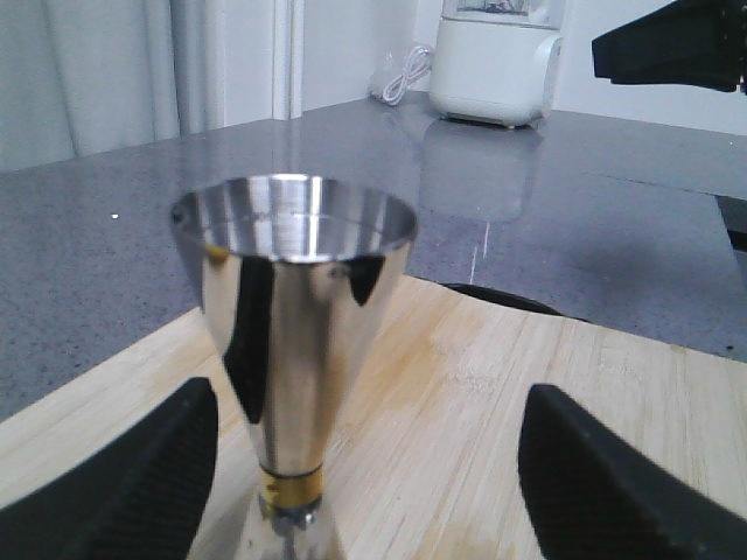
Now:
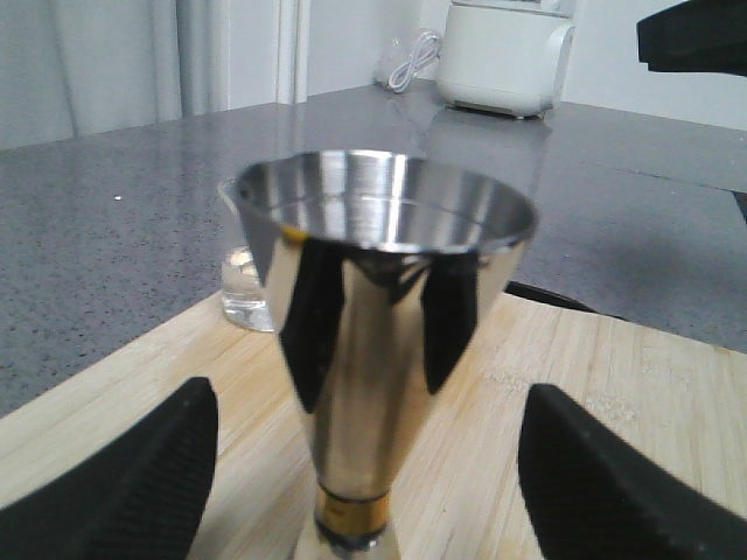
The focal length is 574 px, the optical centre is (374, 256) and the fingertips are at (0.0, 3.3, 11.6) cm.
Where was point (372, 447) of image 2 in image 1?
[300, 430]
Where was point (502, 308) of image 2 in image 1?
[471, 313]
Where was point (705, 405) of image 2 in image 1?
[655, 400]
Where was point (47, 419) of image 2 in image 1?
[39, 424]
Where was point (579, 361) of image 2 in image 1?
[539, 360]
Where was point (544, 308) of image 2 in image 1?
[512, 312]
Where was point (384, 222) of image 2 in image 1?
[305, 235]
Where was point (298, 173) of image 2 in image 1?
[226, 197]
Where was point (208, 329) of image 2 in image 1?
[192, 338]
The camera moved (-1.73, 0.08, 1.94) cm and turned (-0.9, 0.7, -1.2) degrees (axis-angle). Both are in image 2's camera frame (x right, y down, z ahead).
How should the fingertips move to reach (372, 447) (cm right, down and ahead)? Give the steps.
Match in image 1: (300, 430)
Lens distortion: small
With the camera's turn undone = (300, 430) rotated by (0.9, -0.7, 1.2) degrees = (290, 419)
Parallax in x = 290 - 372 = -82 px
Pixels from centre = 290 - 374 = -84 px
Depth = (focal length · move right - pixels from centre · move ahead) / parallax = (574 · (-1.73) - (-84) · 1.94) / (-82) = (-993.02 - (-162.96)) / (-82) = -830.06 / (-82) = 10.1 cm
Right of the camera = (x - centre x) · depth / focal length = (372 - 374) · 10.1 / 574 = 0.0 cm
Down from the camera = (y - centre y) · depth / focal length = (447 - 256) · 10.1 / 574 = 3.4 cm
Offset = (right, down, depth) - fingertips = (0.0, 3.4, 10.1) - (0.0, 3.3, 11.6) = (0.0, 0.1, -1.5) cm
If I closed now, would that point be between the fingertips? yes
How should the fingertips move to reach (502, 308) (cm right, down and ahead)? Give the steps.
Match in image 1: (471, 313)
Lens distortion: small
With the camera's turn undone = (471, 313) rotated by (0.9, -0.7, 1.2) degrees = (463, 306)
Parallax in x = 463 - 502 = -39 px
Pixels from centre = 463 - 374 = 89 px
Depth = (focal length · move right - pixels from centre · move ahead) / parallax = (574 · (-1.73) - 89 · 1.94) / (-39) = (-993.02 - 172.66) / (-39) = -1165.68 / (-39) = 29.9 cm
Right of the camera = (x - centre x) · depth / focal length = (502 - 374) · 29.9 / 574 = 6.7 cm
Down from the camera = (y - centre y) · depth / focal length = (308 - 256) · 29.9 / 574 = 2.7 cm
Offset = (right, down, depth) - fingertips = (6.7, 2.7, 29.9) - (0.0, 3.3, 11.6) = (6.7, -0.6, 18.3) cm
If I closed now, would that point be between the fingertips? no
